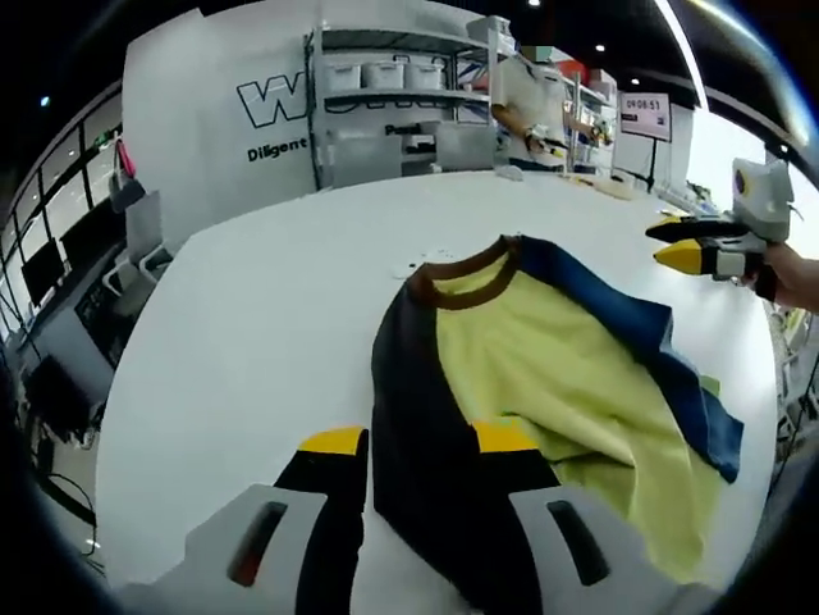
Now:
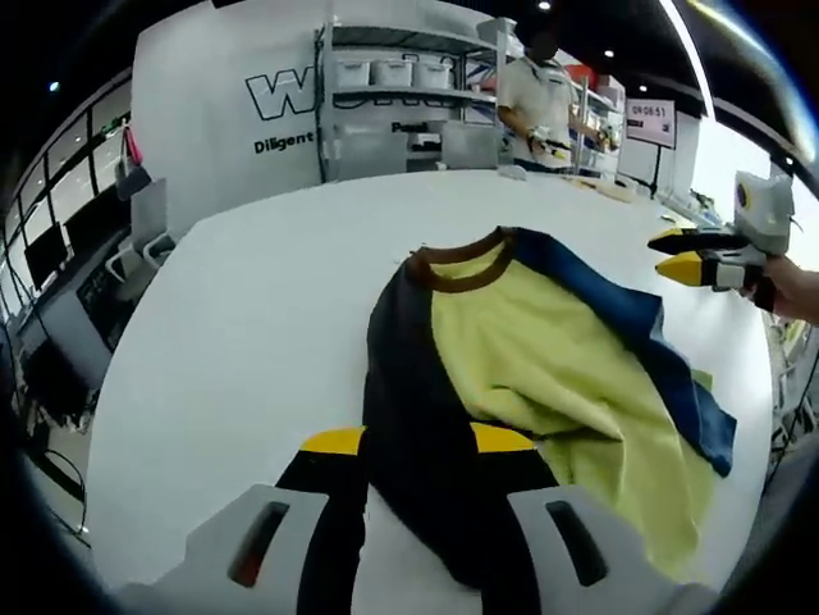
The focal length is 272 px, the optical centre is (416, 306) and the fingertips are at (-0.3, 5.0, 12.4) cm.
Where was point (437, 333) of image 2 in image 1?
[443, 356]
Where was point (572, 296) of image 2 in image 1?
[579, 308]
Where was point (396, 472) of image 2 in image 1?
[399, 493]
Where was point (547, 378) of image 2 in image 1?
[557, 402]
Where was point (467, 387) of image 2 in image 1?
[475, 413]
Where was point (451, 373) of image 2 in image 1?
[458, 398]
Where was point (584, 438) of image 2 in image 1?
[595, 463]
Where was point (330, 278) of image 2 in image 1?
[329, 297]
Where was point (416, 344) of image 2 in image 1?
[422, 368]
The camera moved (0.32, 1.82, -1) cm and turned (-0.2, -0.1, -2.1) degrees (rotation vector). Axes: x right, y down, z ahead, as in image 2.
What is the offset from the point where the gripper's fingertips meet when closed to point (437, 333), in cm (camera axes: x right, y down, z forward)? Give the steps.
In image 1: (443, 356)
Lens distortion: small
With the camera's turn undone = (443, 356) rotated by (0.2, 0.1, 2.1) degrees = (442, 356)
Disparity in y = 356 − 333 = 23 px
Pixels from centre = 356 − 306 = 50 px
Depth = (focal length × move down − pixels from centre × move ahead) / disparity = (272 × 1.82 − 50 × (-1)) / 23 = (495.04 − (-50)) / 23 = 545.04 / 23 = 23.7 cm
Right of the camera = (x − centre x) × depth / focal length = (437 − 416) × 23.7 / 272 = 1.8 cm
Down from the camera = (y − centre y) × depth / focal length = (333 − 306) × 23.7 / 272 = 2.4 cm
From the fingertips = (right, down, depth) − fingertips = (1.8, 2.4, 23.7) − (-0.3, 5.0, 12.4) = (2.1, -2.6, 11.3) cm
If I closed now, would that point be between the fingertips? no
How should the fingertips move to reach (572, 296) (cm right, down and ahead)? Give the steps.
In image 1: (579, 308)
Lens distortion: too large to triangulate
Depth by eye ≈ 26.1 cm
Right of the camera ≈ 17.0 cm
Down from the camera ≈ -1.1 cm
From the fingertips = (right, down, depth) − fingertips = (17.0, -1.1, 26.1) − (-0.3, 5.0, 12.4) = (17.3, -6.1, 13.7) cm
If I closed now, would that point be between the fingertips? no
